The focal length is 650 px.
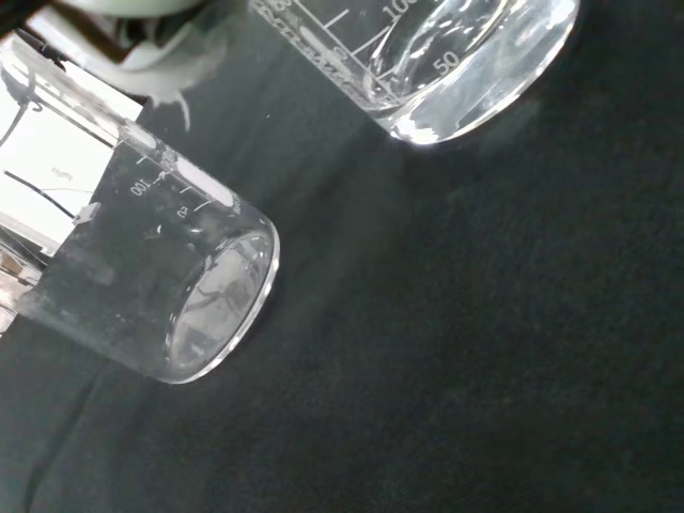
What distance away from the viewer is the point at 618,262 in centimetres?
11.2

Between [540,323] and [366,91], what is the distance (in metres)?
0.08

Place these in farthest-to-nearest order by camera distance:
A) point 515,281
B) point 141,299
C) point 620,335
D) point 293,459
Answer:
1. point 141,299
2. point 293,459
3. point 515,281
4. point 620,335

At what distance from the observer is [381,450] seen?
0.13 metres

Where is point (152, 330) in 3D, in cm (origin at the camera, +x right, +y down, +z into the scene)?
(-5.6, 2.1, 19.1)

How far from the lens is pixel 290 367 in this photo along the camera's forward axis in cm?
16.9

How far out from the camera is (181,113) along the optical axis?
0.42 m

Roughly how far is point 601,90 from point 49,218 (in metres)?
0.14

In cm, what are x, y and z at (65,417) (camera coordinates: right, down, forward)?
(-11.5, 6.6, 27.2)

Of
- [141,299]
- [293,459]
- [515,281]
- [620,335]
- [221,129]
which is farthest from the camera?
[221,129]

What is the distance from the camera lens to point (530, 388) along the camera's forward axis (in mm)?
111

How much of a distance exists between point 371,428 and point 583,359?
0.05 m

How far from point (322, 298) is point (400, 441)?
57 mm

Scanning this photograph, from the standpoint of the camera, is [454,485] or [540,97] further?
[540,97]

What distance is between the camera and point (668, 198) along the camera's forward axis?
11.2 cm

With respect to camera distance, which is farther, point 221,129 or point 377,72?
point 221,129

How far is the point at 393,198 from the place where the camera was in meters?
0.17

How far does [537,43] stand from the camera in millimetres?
154

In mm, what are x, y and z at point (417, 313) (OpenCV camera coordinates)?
(16, 12, 143)

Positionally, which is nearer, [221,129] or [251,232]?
[251,232]

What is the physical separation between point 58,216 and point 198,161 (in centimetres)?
16.8

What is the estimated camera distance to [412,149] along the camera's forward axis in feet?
0.60
